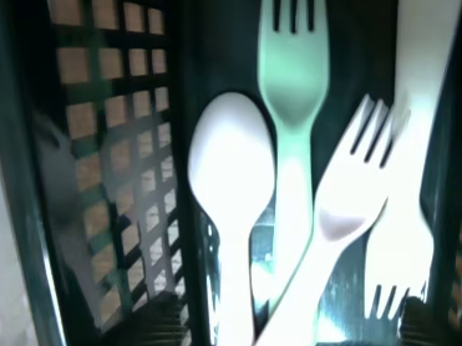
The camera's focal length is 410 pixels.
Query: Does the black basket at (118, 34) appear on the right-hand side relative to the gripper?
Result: nope
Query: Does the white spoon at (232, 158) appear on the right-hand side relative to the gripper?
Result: nope
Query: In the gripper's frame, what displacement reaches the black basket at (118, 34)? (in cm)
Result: left 4.5cm, up 6.1cm, forward 4.1cm
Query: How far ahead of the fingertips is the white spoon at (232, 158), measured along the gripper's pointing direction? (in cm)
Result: ~6.7cm
